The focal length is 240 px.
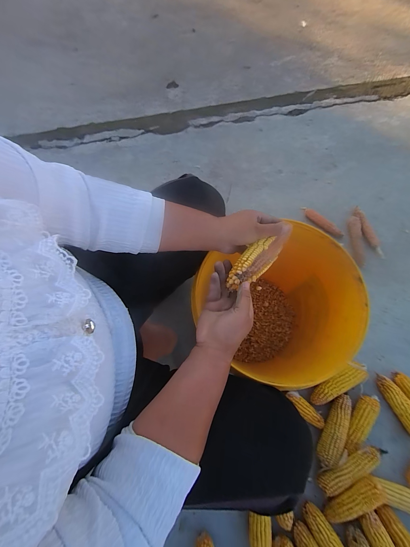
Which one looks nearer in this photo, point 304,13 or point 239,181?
point 239,181

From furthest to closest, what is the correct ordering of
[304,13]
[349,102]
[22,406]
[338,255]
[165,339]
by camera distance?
1. [304,13]
2. [349,102]
3. [165,339]
4. [338,255]
5. [22,406]

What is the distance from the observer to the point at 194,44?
1073 millimetres

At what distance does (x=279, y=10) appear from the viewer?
1106mm

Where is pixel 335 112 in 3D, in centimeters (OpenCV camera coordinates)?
(53.2, -65.5, 95.6)

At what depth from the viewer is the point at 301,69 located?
1010 millimetres

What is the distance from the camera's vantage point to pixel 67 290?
21.1cm

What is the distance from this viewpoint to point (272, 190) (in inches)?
33.65

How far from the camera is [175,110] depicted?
0.970m

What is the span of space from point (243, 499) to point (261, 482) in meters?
0.031

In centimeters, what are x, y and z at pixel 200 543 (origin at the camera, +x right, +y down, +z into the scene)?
(-0.9, 59.7, 52.0)

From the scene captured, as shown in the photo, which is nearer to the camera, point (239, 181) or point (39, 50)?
point (239, 181)

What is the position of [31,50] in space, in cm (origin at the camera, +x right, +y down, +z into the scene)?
(-86.5, -111.3, 117.3)

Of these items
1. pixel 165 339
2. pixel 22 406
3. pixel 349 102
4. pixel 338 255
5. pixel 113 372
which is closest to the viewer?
pixel 22 406

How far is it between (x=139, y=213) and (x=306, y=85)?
1102 mm

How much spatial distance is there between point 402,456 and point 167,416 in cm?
72.5

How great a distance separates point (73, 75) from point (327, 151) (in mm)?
1140

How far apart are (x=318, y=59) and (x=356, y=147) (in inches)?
18.64

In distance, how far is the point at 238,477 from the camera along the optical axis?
0.307 metres

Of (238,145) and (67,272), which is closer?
(67,272)

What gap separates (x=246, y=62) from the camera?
102.9cm

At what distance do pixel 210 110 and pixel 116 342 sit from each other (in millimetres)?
1008

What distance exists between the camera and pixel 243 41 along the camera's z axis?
1052mm
